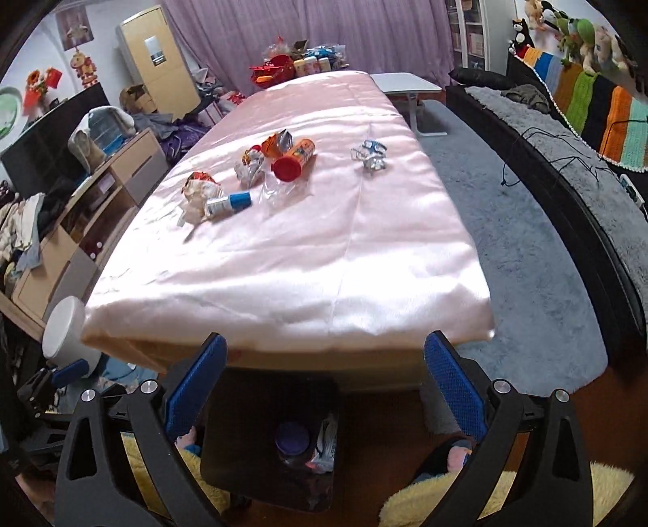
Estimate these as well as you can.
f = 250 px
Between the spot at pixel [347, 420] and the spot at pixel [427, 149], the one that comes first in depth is the spot at pixel [347, 420].
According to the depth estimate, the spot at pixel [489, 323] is 15.2 cm from the camera.
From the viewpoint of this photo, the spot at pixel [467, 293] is 15.8 cm away.
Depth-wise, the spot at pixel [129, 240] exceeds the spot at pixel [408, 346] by 18.0 cm.
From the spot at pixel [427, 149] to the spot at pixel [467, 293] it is 108.5 cm.
